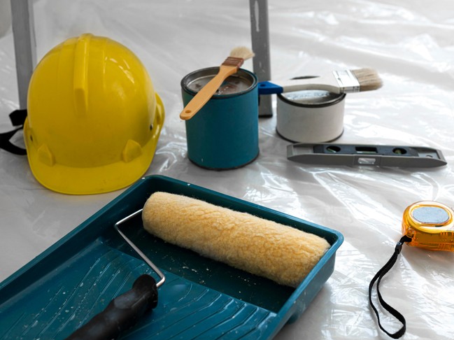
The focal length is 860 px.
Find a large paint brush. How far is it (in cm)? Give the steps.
Position in the image: (327, 82)
Edges: (259, 87), (380, 79)
Size in pixels = √((380 - 259)² + (87 - 79)²) = 121 px
Physical size ≈ 17.4 cm
Depth = focal length × physical size / size in pixels = 860 × 17.4 / 121 = 123.7 cm
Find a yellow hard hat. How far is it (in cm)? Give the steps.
Position in the image: (91, 117)
Edges: (84, 194), (98, 37)
Size in pixels = √((98 - 84)² + (194 - 37)²) = 158 px
Physical size ≈ 20.9 cm
Depth = focal length × physical size / size in pixels = 860 × 20.9 / 158 = 113.8 cm
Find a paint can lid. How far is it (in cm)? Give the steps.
Position in the image: (226, 87)
Edges: (182, 80), (256, 82)
Size in pixels = √((256 - 182)² + (82 - 80)²) = 74 px
Physical size ≈ 10.4 cm
Depth = focal length × physical size / size in pixels = 860 × 10.4 / 74 = 120.9 cm
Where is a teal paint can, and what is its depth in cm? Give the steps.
Position in the image: (223, 120)
Edges: (218, 68), (222, 169)
Size in pixels = √((222 - 218)² + (169 - 68)²) = 101 px
Physical size ≈ 14.1 cm
Depth = focal length × physical size / size in pixels = 860 × 14.1 / 101 = 120.1 cm
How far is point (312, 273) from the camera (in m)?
0.942
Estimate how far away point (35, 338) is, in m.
0.924
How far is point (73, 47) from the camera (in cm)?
113.0
